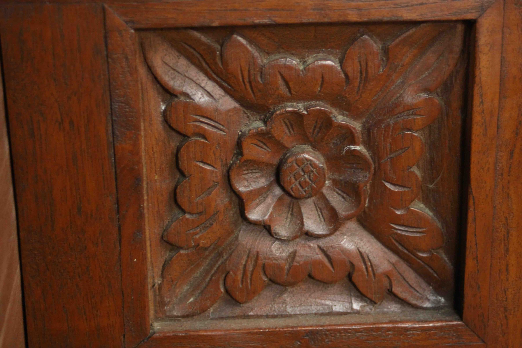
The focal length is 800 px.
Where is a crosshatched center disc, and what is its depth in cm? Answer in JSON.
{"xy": [302, 172], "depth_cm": 42.7}
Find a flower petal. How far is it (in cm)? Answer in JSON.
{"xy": [261, 146], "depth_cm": 42.9}
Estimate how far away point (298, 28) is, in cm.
41.0
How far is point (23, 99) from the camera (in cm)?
40.8
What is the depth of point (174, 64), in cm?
41.6
